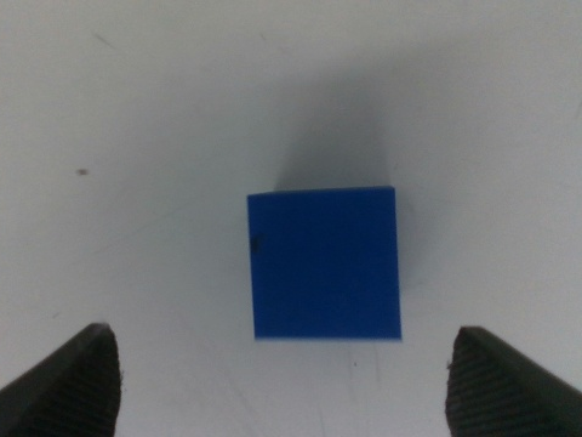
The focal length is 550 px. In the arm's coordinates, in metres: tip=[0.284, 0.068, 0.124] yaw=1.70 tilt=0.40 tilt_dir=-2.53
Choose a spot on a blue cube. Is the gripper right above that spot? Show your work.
Blue cube: at (324, 262)
Going straight down, the gripper lands at: (308, 317)
Gap right in the image ≈ 0.005 m
Gap up in the image ≈ 0.018 m
Image right, in the arm's axes = (cos(yaw), sin(yaw)) = (cos(1.70), sin(1.70)) = (-0.129, 0.992)
Image up, in the arm's axes = (-sin(yaw), cos(yaw)) = (-0.992, -0.129)
Move = gap right * image right + gap up * image up = 0.005 * (-0.129, 0.992) + 0.018 * (-0.992, -0.129) = (-0.019, 0.003) m
Target = tip + move = (0.284, 0.068) + (-0.019, 0.003) = (0.265, 0.071) m
Distance to move = sqrt((-0.019)^2 + 0.003^2) = 0.019 m
Lined up (within 0.02 m)? 0.019 < 0.02, so yes
